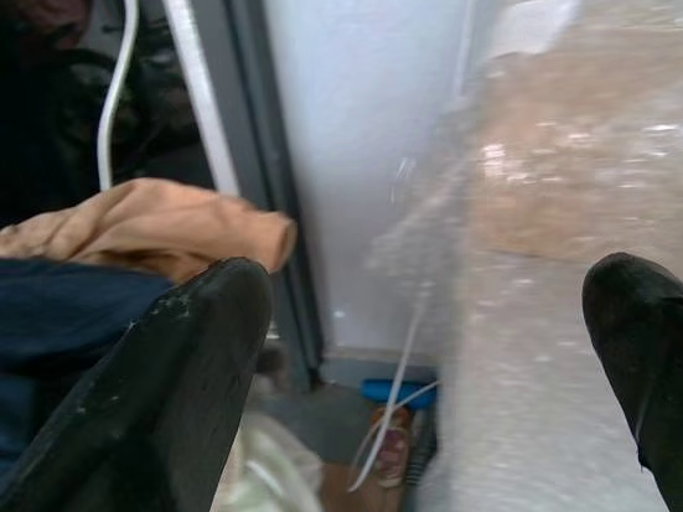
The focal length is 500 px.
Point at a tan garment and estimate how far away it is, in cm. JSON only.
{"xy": [150, 220], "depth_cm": 37.9}
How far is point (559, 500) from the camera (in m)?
0.245
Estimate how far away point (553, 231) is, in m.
0.178
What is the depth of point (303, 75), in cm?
66.2
